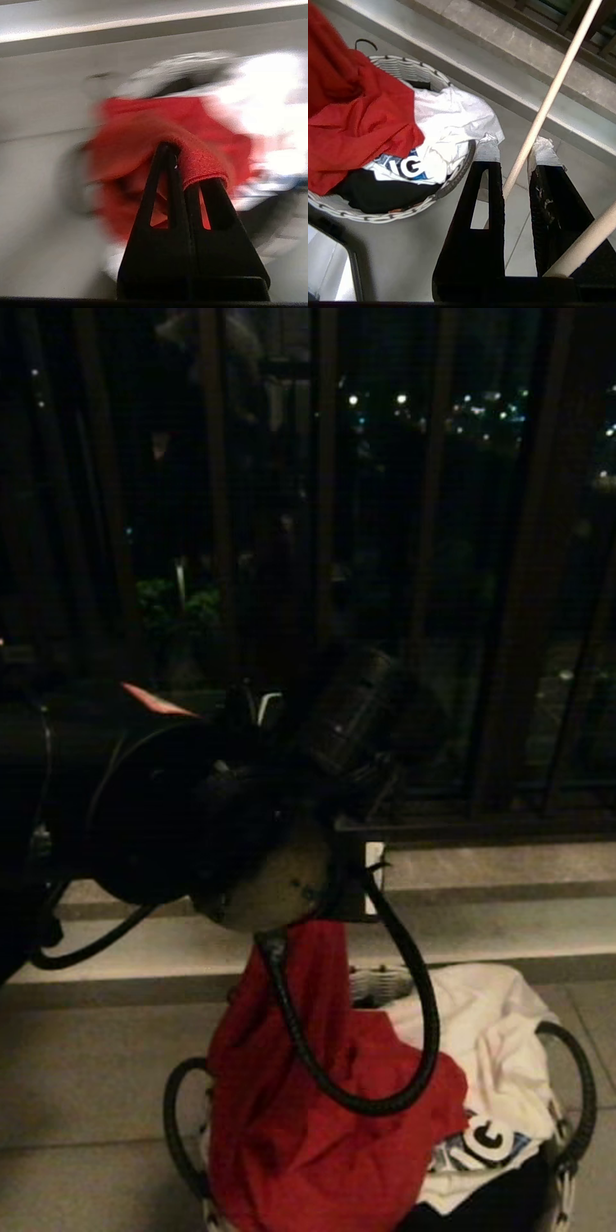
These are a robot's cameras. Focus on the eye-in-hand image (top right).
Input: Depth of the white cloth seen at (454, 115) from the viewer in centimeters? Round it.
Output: 58 centimetres
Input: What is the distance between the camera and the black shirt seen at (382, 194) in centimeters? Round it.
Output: 57 centimetres
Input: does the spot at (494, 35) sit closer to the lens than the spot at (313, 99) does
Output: No
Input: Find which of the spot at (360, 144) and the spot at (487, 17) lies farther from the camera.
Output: The spot at (487, 17)
